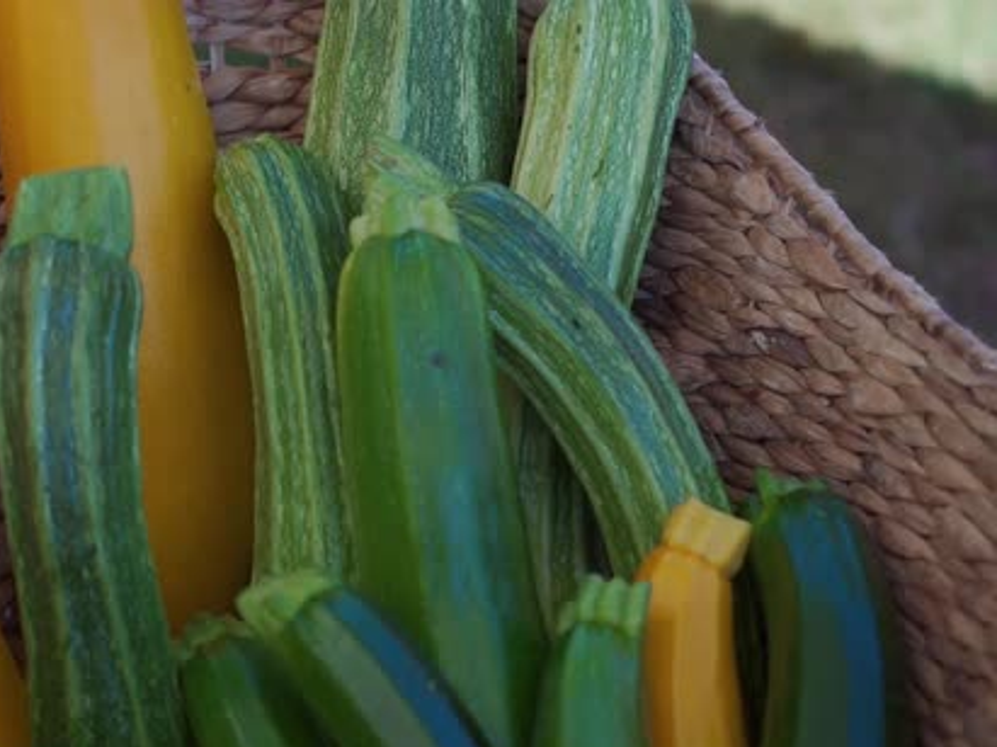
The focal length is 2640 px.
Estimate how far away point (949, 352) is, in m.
0.781
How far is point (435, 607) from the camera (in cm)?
73.2
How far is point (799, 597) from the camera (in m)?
0.758
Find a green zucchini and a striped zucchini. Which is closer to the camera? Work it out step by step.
Green zucchini: pixel (435, 471), depth ≈ 73.8 cm
Striped zucchini: pixel (289, 345), depth ≈ 82.4 cm
Compare the depths: 73.8 < 82.4
Answer: green zucchini
